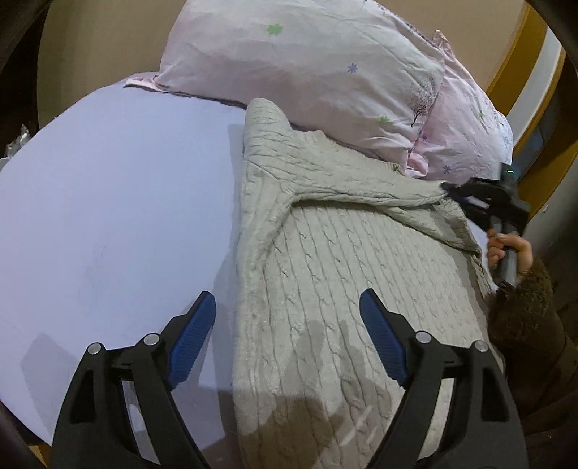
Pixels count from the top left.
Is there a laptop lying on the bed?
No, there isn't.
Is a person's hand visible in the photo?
Yes, a hand can be seen on the right side holding a dark gripper.
closer one? the pale lilac bed sheet at column 107, row 202 / the spot at pixel column 163, row 137
pale lilac bed sheet at column 107, row 202
Is the separation between the spot at pixel column 152, row 182 and the camera under 7 cm? Return a boolean.
false
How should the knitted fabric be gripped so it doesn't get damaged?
Pinch an edge gently, without snagging the knit.
